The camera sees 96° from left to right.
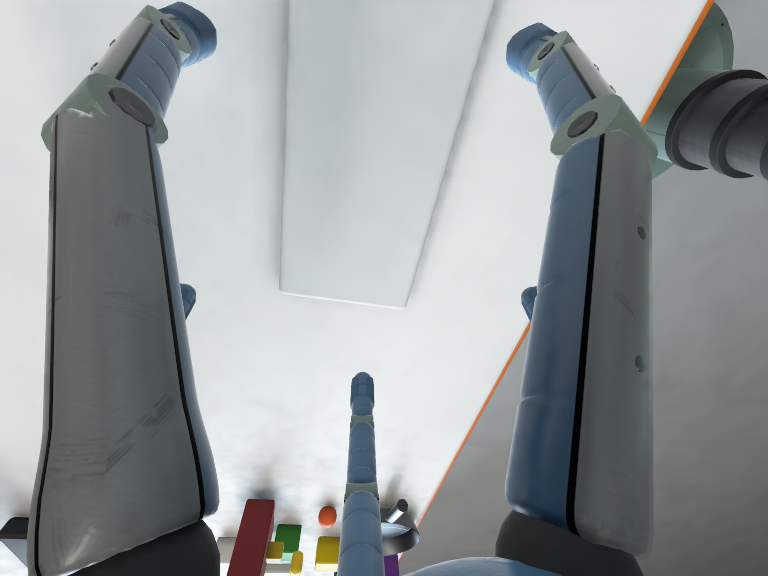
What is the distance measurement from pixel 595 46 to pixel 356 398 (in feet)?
1.19

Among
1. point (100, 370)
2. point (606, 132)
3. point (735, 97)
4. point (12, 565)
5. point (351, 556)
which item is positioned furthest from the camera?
point (12, 565)

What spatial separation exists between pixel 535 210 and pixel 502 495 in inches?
103.78

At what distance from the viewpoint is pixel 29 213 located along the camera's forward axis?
1.208 feet

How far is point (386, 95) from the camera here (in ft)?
0.99

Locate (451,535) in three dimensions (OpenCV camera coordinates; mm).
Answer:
(542, 1989, 2763)

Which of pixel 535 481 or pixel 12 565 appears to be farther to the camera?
pixel 12 565

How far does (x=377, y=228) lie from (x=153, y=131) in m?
0.31

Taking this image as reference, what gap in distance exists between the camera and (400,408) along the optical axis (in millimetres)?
582

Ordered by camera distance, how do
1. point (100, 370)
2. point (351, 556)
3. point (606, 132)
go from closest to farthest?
point (100, 370), point (606, 132), point (351, 556)

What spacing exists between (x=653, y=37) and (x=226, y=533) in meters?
1.14

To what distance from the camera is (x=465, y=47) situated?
284mm

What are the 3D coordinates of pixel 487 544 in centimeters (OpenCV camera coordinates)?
(87.2, 216.1, 289.7)

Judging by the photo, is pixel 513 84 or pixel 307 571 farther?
pixel 307 571

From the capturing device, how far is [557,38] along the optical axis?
0.315 ft

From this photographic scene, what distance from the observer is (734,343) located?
1.65 metres

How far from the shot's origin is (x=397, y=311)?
0.47 meters

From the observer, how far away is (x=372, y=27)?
0.899 ft

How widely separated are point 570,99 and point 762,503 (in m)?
4.26

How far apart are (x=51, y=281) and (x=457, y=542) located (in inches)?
140.43

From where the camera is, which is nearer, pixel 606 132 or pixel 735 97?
pixel 606 132

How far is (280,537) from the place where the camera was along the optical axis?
77.9 centimetres

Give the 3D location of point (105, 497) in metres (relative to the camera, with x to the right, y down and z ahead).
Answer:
(-0.026, 0.020, 0.032)
